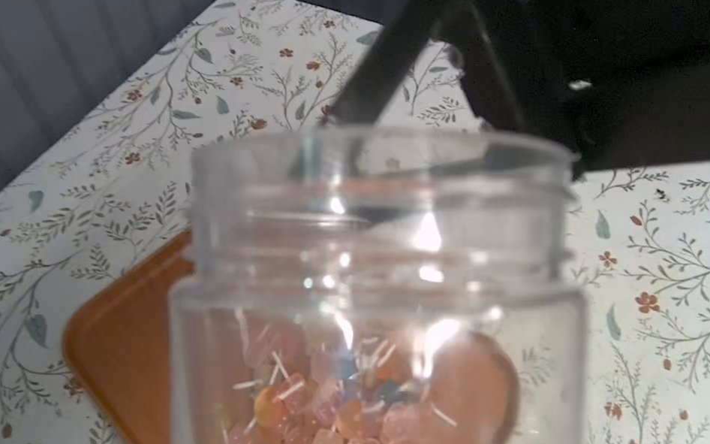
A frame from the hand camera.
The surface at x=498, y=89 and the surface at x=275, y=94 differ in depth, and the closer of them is the surface at x=498, y=89.
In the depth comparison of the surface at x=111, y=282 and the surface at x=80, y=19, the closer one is the surface at x=111, y=282.
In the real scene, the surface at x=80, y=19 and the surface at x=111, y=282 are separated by 26.5 cm, point to point.
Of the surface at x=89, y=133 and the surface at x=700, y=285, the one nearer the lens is the surface at x=700, y=285.
